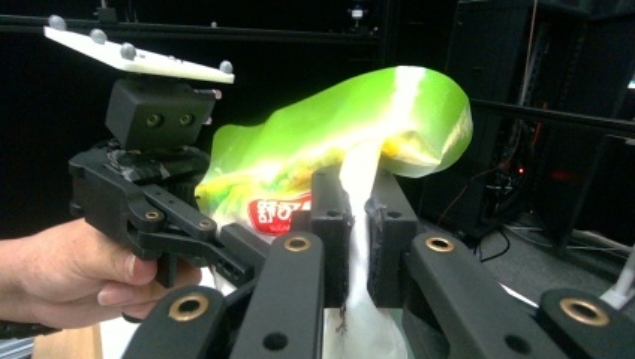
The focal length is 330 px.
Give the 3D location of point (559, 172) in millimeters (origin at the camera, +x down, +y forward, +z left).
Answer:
(-38, 1912, -1435)

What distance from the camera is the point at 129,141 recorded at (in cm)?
17.0

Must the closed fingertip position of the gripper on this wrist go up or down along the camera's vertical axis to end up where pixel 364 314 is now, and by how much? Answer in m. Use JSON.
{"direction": "down", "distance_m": 0.027}

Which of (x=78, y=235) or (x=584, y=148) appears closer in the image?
(x=78, y=235)

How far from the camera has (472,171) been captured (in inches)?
63.81

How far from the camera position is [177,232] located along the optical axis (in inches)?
5.57

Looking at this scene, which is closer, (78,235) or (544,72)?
(78,235)

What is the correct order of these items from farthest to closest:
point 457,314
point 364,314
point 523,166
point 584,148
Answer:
point 523,166 > point 584,148 > point 364,314 > point 457,314

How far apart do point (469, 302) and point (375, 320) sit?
0.030 meters

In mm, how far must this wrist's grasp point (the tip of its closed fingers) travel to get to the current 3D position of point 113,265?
123

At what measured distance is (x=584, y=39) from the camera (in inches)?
64.81

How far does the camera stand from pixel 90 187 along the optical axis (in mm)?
151

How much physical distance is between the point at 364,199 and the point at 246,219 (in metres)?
0.063

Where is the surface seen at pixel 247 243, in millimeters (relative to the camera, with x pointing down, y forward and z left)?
(26, 132, 28)

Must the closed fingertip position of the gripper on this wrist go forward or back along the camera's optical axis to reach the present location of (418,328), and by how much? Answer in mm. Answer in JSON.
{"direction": "back", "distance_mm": 40}

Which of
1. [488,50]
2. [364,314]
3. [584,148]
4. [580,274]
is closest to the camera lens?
[364,314]

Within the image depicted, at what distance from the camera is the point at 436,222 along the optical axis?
5.965 ft

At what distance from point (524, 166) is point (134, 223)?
229.8 cm

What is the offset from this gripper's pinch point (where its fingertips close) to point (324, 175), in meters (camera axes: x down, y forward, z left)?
(-0.008, -0.004, 0.006)

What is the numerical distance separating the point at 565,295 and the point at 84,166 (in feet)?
0.596

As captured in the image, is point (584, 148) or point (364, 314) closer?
point (364, 314)

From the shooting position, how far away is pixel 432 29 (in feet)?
4.500

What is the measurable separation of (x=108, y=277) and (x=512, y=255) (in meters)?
1.963

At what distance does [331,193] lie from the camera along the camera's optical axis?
92 mm

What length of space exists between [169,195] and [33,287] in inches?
3.99

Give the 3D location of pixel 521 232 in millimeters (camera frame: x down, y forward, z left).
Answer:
(320, 1934, -1226)

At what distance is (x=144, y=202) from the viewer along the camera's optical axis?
146 mm
